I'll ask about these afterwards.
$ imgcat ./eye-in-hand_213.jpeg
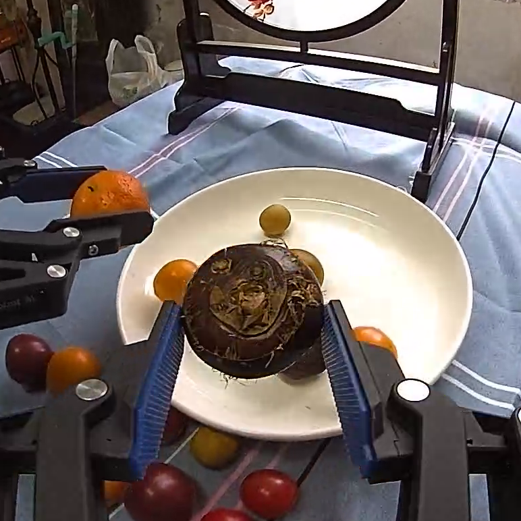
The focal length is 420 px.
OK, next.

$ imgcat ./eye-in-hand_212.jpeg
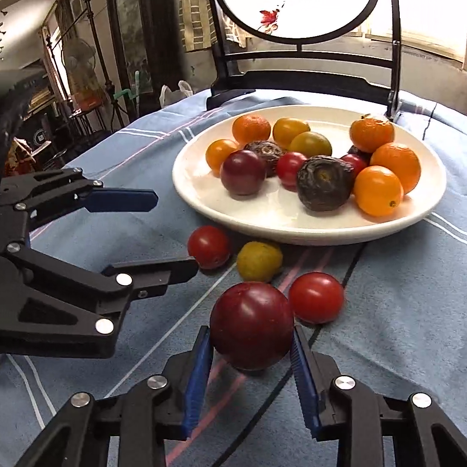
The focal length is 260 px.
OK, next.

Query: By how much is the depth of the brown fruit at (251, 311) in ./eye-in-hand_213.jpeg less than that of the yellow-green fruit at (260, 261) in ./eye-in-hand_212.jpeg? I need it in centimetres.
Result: 4.4 centimetres
